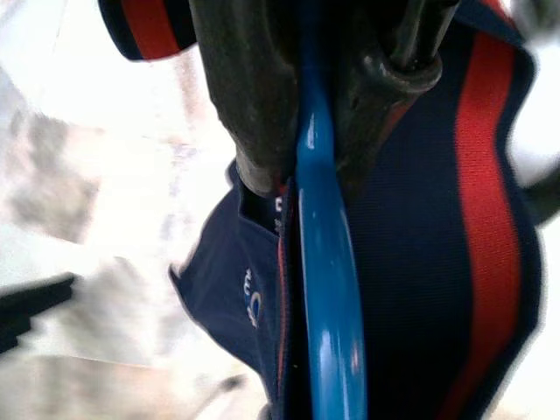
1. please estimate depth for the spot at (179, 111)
It's roughly 76.6 centimeters from the lens.
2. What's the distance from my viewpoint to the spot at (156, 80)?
The spot at (156, 80) sits about 76.7 centimeters away.
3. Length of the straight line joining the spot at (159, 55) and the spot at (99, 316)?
99.0 centimeters or so.
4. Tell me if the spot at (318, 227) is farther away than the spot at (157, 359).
no
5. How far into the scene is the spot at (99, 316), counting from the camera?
It's roughly 93.0 centimeters from the lens.
